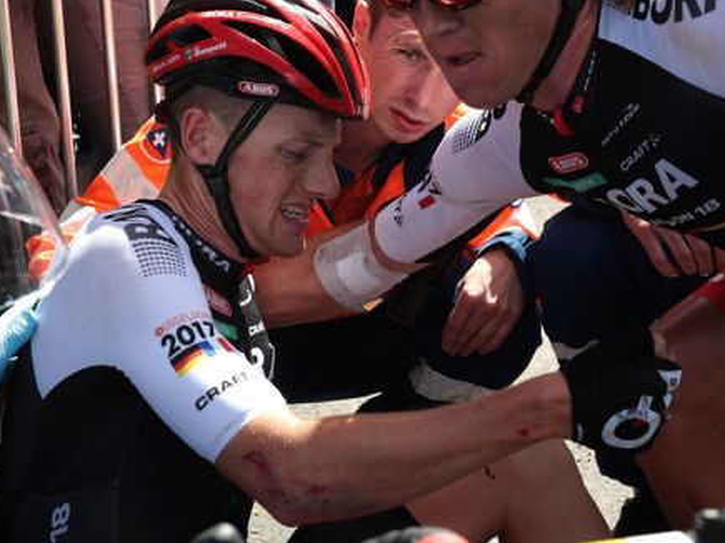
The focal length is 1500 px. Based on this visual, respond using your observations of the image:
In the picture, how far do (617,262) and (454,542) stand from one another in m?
2.25

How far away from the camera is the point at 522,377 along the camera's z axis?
4999mm

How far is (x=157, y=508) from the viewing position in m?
2.68

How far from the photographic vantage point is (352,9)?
5.93 meters

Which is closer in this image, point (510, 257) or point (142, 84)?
point (510, 257)

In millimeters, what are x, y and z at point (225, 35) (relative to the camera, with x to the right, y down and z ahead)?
(-266, -459, 2916)

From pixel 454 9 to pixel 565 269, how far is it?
1013 millimetres

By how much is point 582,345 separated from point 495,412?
133cm

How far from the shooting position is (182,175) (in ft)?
9.87

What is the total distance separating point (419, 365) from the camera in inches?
160

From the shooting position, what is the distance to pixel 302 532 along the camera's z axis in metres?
3.02

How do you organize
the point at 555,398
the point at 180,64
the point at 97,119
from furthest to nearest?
the point at 97,119 > the point at 180,64 > the point at 555,398

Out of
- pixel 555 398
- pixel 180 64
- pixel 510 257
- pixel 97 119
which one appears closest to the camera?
pixel 555 398

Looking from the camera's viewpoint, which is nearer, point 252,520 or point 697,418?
point 697,418

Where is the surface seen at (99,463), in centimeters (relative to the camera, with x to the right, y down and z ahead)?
(-47, 34, 265)

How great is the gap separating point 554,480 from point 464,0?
3.21ft

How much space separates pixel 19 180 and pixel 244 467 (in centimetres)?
63

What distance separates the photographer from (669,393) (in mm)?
2543

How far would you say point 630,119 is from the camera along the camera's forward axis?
2945 mm

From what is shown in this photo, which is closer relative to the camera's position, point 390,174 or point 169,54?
point 169,54

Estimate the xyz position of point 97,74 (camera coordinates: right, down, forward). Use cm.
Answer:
(-79, -59, 446)

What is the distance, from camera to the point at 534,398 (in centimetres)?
254

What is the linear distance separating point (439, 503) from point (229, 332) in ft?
1.84
